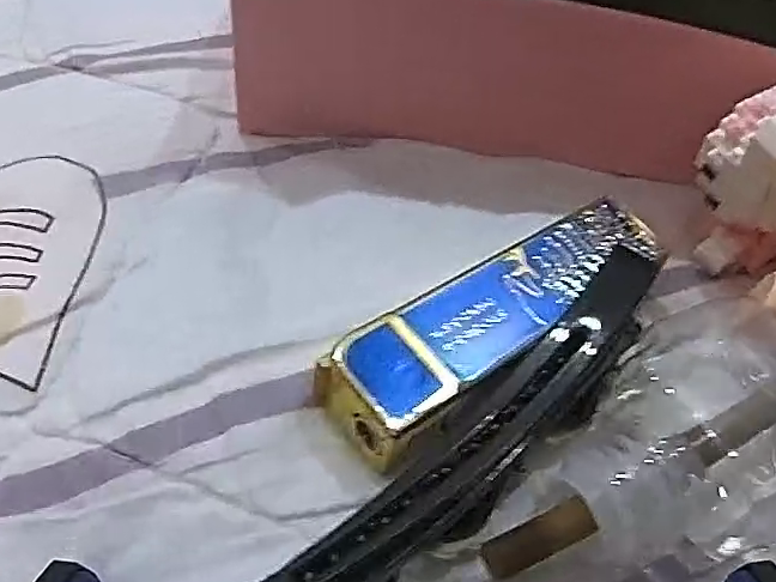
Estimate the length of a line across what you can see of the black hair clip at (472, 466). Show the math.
True size ≈ 1.5 cm
Endpoints: (436, 427), (500, 497)
Apparent size = sqrt((500 - 436)^2 + (497 - 427)^2) = 95 px
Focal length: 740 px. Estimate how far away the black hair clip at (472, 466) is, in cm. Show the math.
Depth = focal length * true size / apparent size = 740 * 1.5 / 95 = 11.7 cm
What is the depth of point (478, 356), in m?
0.12
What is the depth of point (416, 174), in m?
0.17
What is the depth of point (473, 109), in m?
0.17
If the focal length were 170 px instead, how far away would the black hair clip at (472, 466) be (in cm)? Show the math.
Depth = focal length * true size / apparent size = 170 * 1.5 / 95 = 2.7 cm
